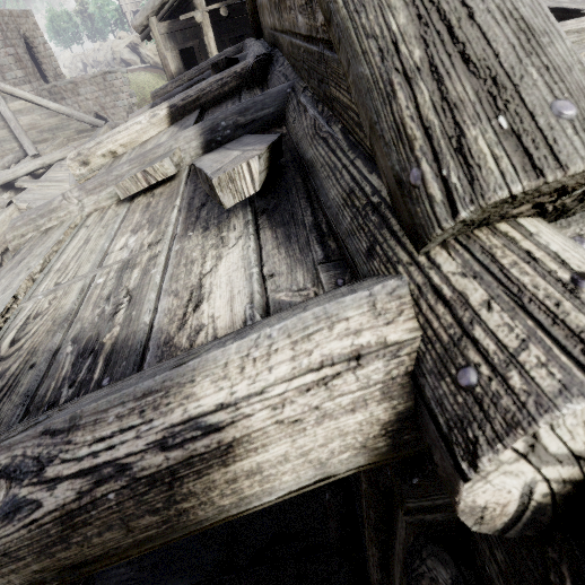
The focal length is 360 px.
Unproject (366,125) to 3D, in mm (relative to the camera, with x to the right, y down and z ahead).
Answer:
(187, -421, 887)

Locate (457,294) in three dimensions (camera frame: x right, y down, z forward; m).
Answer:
(0.29, 0.00, 0.63)

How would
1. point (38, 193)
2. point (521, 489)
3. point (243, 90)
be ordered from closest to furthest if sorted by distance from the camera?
point (521, 489)
point (243, 90)
point (38, 193)

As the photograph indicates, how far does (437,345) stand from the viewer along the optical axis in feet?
2.07

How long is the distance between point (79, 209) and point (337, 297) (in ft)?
8.32

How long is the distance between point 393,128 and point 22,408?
140cm

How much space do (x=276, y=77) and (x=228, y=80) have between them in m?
1.15

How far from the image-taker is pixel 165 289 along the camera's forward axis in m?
1.41

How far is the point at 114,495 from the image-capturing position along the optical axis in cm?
76

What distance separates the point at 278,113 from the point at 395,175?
194 centimetres

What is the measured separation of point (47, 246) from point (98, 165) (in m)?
2.30

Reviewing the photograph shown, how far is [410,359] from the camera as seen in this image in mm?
679

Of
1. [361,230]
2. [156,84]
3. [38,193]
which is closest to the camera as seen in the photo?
[361,230]

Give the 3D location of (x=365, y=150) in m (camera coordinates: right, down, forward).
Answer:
(0.23, -0.45, 1.12)

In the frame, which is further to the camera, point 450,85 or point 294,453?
point 294,453

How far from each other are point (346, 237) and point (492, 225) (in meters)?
0.44

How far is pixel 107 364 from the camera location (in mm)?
1208

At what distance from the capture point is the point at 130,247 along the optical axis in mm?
1851

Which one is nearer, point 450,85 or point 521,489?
point 521,489

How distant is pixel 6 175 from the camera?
14.4m

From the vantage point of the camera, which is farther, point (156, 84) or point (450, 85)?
point (156, 84)

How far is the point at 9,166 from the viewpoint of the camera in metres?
17.6

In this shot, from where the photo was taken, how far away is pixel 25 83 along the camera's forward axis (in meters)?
23.8
